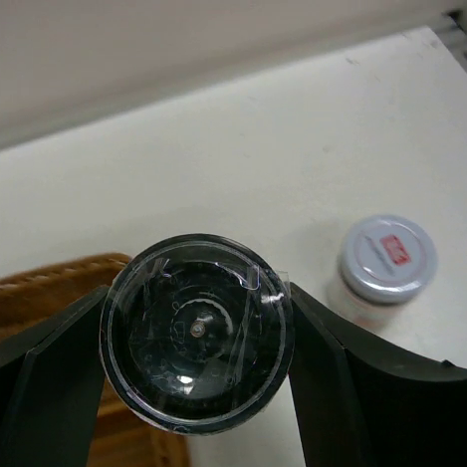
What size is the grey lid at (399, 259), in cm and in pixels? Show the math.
Real span ≈ 6.3 cm
Opposite edges: (340, 259), (436, 259)
Span in pixels = 436 - 340 = 96 px
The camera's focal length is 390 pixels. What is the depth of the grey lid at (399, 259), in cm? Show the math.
Distance from the camera = focal length × real span / span in pixels = 390 × 6.3 / 96 = 25.6 cm
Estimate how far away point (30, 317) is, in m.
0.381
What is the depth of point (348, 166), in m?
0.416
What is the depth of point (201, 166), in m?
0.446
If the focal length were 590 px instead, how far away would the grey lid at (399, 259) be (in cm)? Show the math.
Distance from the camera = focal length × real span / span in pixels = 590 × 6.3 / 96 = 38.7 cm
